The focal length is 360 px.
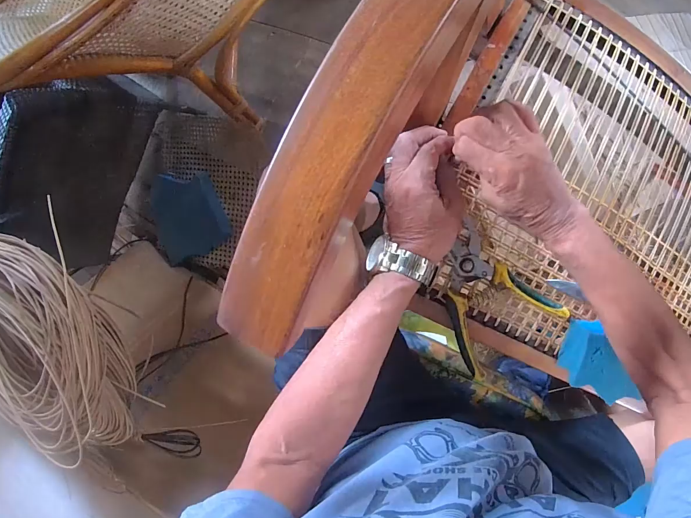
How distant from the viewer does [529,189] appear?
277 millimetres

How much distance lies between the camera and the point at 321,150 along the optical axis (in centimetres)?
12.9

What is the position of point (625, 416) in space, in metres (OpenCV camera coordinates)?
(0.428, 0.248, 0.390)

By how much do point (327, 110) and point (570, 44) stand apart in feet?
1.241

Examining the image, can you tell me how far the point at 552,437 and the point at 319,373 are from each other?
37.4 cm

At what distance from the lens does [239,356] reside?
0.883 metres

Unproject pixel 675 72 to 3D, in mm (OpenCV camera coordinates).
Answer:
(406, -266, 265)

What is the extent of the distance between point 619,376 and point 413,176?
0.337m

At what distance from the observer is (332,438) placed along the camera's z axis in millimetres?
301

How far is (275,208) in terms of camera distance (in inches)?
5.39

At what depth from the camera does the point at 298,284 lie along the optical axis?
14.0cm

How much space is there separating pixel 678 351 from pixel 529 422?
11.88 inches

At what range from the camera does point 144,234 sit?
3.346 ft

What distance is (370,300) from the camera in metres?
0.334

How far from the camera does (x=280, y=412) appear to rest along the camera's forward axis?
29.8 cm

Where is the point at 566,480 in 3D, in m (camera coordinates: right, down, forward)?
(0.299, 0.319, 0.362)

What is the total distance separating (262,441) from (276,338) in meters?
0.196
